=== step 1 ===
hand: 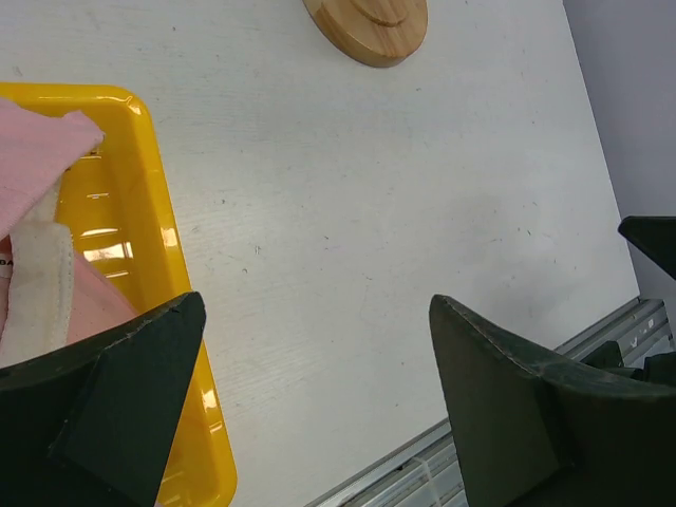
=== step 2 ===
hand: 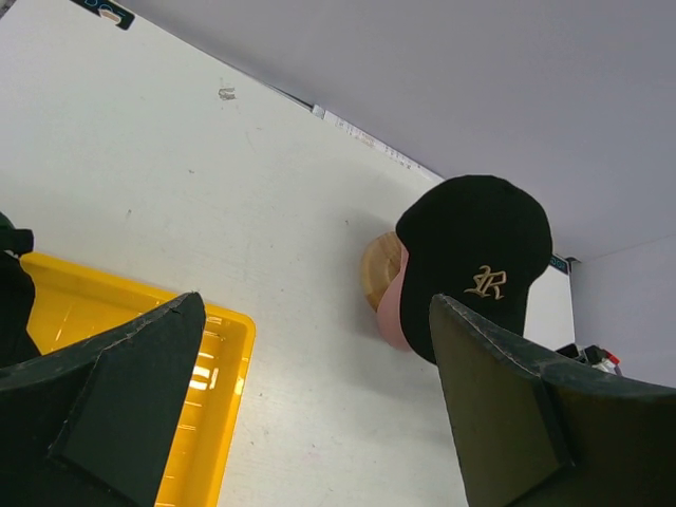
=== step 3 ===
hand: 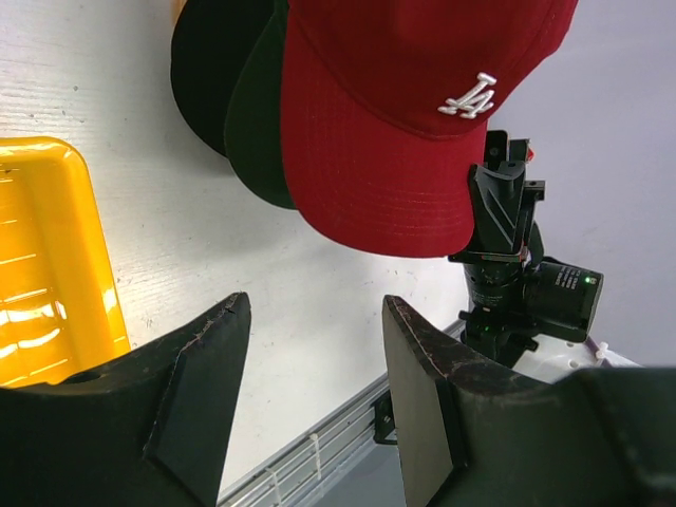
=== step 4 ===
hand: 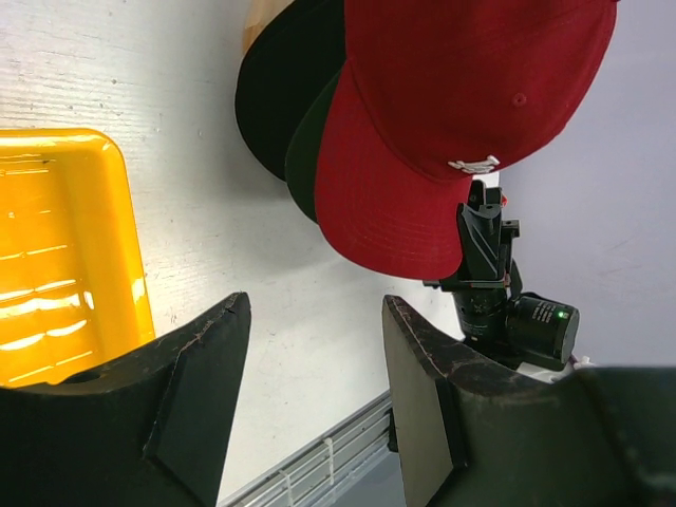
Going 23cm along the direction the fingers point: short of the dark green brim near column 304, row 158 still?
No
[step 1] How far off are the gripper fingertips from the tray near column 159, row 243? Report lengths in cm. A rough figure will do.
About 13cm from the tray near column 159, row 243.
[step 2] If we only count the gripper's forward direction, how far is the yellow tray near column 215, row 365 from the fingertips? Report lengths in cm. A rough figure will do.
13cm from the fingertips.
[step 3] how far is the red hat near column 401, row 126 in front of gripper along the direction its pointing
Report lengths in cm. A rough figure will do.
13cm from the fingertips.
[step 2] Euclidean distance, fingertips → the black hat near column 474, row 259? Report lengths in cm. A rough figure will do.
The black hat near column 474, row 259 is 37cm away.
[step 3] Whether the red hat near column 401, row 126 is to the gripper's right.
Yes
